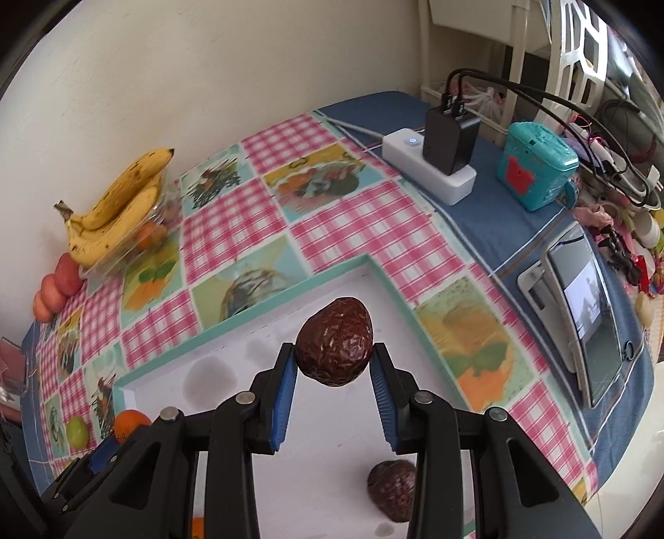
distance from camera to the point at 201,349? Approximately 0.200 m
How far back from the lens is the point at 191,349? Approximately 0.195 m
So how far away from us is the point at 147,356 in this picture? Approximately 0.218 m
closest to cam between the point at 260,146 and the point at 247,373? The point at 247,373
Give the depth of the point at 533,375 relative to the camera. Approximately 0.154 m
